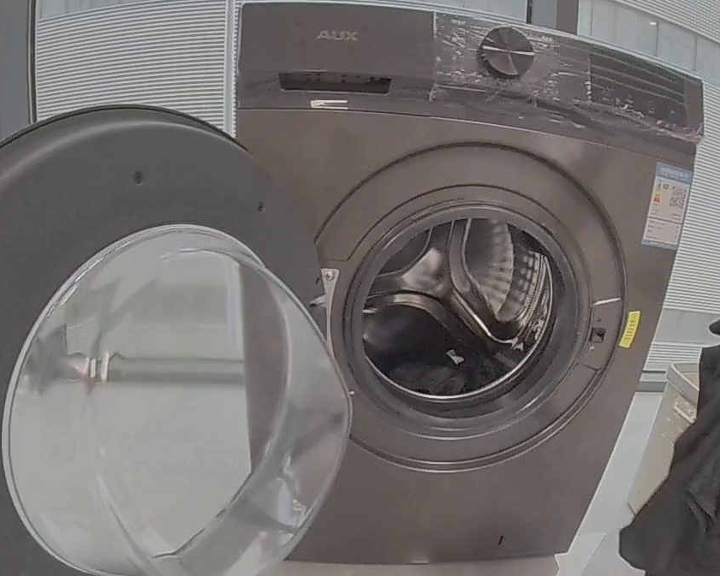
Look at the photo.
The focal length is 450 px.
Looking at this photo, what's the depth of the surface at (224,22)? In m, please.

~1.130 meters

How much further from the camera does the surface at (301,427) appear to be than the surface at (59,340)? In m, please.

~0.175 meters

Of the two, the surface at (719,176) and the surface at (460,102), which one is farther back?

the surface at (719,176)

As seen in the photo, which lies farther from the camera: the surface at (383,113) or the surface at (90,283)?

the surface at (383,113)

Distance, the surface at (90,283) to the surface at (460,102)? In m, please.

~0.417 meters

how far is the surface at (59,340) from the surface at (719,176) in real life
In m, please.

~1.882 meters

